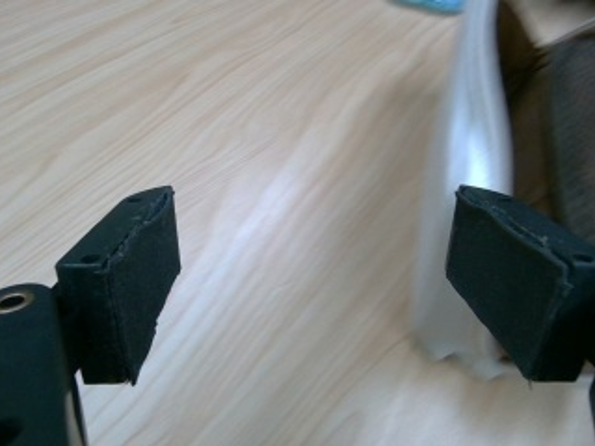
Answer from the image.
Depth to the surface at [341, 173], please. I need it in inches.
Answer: That's 10.1 inches.
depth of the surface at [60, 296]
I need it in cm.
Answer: The camera is 7.2 centimeters from the surface at [60, 296].
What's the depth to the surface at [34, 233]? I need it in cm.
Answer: Estimated at 21.5 centimeters.
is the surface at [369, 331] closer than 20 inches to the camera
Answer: yes
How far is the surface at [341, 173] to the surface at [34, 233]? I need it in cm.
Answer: They're about 17.9 centimeters apart.
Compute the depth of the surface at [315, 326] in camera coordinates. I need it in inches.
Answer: The camera is 7.9 inches from the surface at [315, 326].
